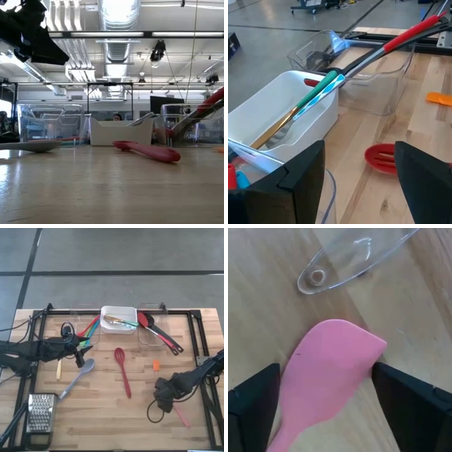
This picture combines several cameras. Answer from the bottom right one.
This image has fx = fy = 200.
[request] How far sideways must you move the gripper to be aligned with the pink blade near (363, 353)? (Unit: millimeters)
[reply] right: 11
